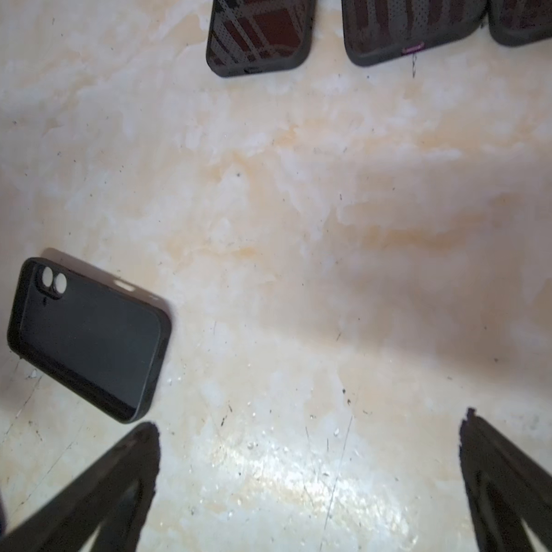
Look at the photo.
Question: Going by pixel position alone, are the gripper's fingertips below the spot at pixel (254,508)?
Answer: no

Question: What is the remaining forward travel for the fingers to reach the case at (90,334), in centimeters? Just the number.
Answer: 12.6

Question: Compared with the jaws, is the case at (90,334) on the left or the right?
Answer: left

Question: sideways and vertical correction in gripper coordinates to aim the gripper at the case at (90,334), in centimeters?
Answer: left: 16.2, then down: 5.7

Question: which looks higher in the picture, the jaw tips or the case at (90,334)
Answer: the case at (90,334)

